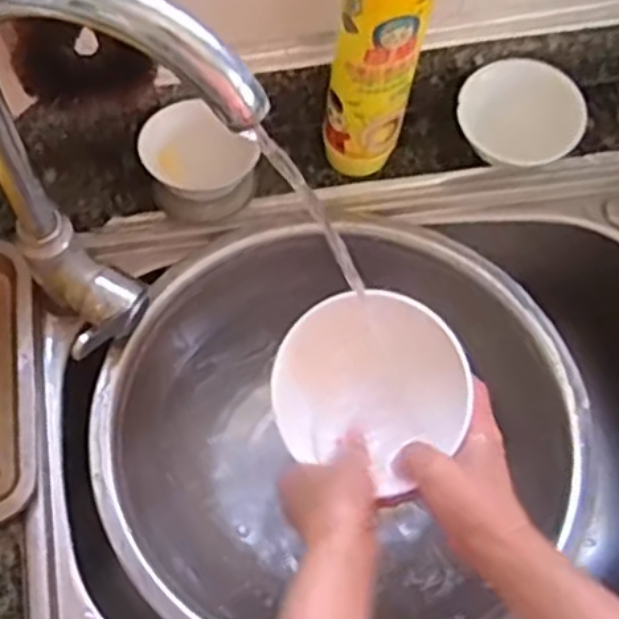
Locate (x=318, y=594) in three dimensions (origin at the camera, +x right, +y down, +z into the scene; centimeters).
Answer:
(0.5, 16.3, 45.5)

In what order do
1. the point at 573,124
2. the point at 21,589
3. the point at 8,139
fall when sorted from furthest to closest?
1. the point at 573,124
2. the point at 21,589
3. the point at 8,139

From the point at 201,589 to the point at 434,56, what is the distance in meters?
0.45

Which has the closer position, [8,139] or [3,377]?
[8,139]

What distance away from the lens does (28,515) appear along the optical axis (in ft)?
1.79

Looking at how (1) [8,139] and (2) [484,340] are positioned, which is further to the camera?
(2) [484,340]

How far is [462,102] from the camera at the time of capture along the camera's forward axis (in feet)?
2.18

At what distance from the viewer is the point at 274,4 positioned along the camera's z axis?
0.62m

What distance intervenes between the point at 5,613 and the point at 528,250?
20.65 inches

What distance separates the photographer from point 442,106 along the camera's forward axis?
699 mm

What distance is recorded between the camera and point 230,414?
671mm

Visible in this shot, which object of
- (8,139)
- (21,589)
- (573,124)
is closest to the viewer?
(8,139)

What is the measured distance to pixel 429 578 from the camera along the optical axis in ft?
2.06

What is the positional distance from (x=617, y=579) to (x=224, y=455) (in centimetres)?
34.2

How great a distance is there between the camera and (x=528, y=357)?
2.094 ft

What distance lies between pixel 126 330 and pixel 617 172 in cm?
40.9

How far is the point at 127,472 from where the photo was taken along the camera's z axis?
0.58 meters

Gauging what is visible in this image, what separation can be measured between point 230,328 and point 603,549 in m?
0.36

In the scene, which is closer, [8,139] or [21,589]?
[8,139]

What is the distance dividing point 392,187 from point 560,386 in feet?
0.67

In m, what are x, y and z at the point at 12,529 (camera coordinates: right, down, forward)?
(-0.212, 0.157, 0.551)

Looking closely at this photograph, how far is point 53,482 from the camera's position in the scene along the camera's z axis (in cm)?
56.5

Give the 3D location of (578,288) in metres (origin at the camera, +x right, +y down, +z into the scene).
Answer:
(0.233, -0.015, 0.754)
